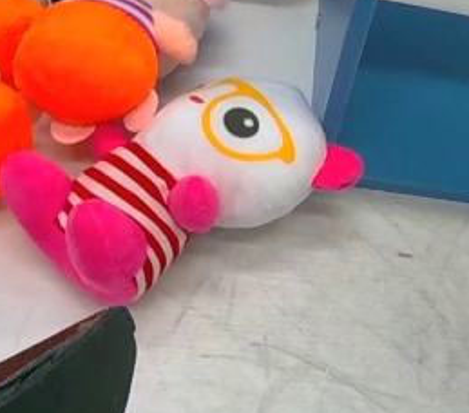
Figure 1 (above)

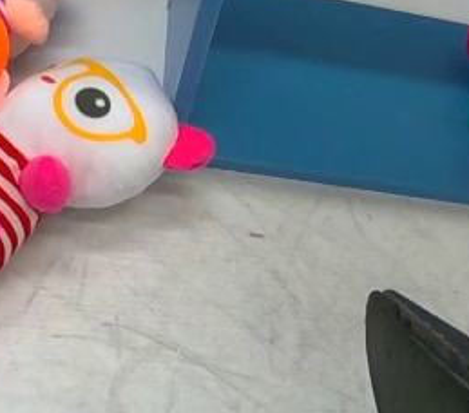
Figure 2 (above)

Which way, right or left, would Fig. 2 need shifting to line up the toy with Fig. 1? right
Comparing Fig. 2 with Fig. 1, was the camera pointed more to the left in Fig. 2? no
